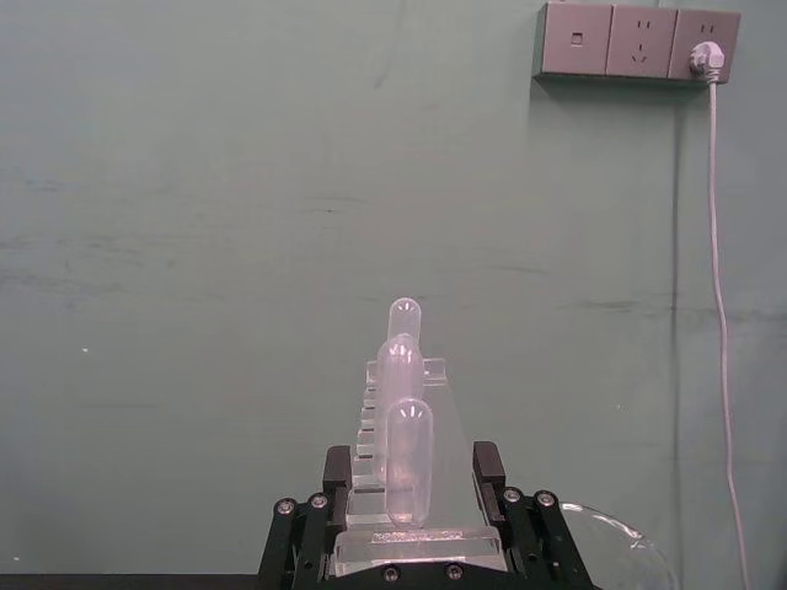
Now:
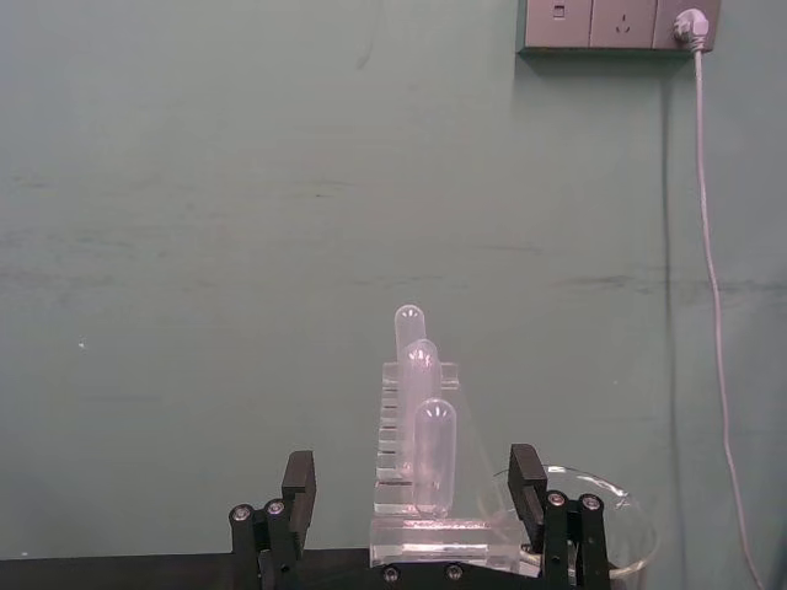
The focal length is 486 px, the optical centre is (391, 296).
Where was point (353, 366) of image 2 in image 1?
[357, 382]
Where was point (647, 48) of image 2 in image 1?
[662, 78]
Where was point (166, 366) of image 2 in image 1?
[169, 375]
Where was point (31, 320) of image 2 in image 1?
[36, 323]
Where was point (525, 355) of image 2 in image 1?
[530, 377]
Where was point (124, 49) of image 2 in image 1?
[143, 58]
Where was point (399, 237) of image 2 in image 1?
[408, 255]
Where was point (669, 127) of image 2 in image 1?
[681, 155]
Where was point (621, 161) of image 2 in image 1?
[633, 187]
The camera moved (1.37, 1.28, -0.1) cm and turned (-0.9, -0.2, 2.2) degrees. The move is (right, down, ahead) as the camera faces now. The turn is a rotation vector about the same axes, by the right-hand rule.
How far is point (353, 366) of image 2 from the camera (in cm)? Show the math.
Match in image 1: (357, 382)
Lens distortion: small
Corrected for the turn = (357, 382) rotated by (0.9, 0.2, -2.2) degrees = (362, 375)
Parallax in x = 362 - 353 = 9 px, too small to triangulate
Depth ≈ 73.9 cm
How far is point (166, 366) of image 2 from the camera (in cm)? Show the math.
Match in image 1: (169, 375)
Lens distortion: small
Corrected for the turn = (169, 375) rotated by (0.9, 0.2, -2.2) degrees = (175, 375)
Parallax in x = 175 - 166 = 9 px, too small to triangulate
Depth ≈ 72.5 cm
